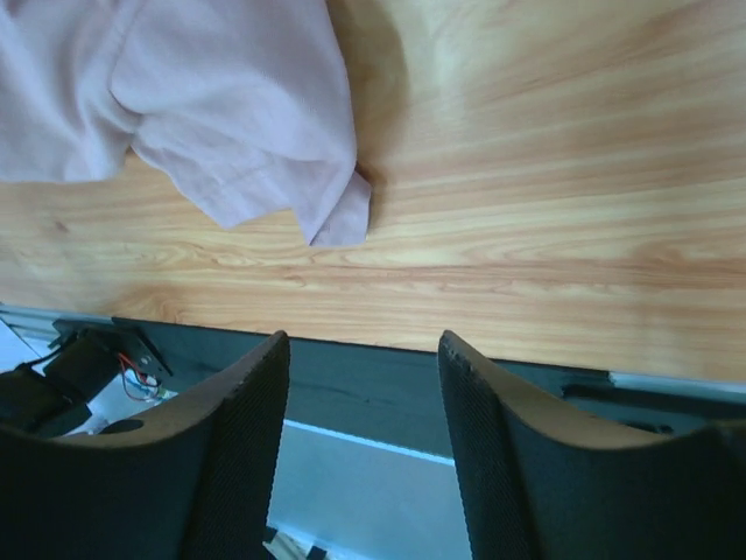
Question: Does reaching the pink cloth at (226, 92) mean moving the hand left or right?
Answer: Left

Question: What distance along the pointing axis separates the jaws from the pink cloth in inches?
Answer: Approx. 3.7 inches

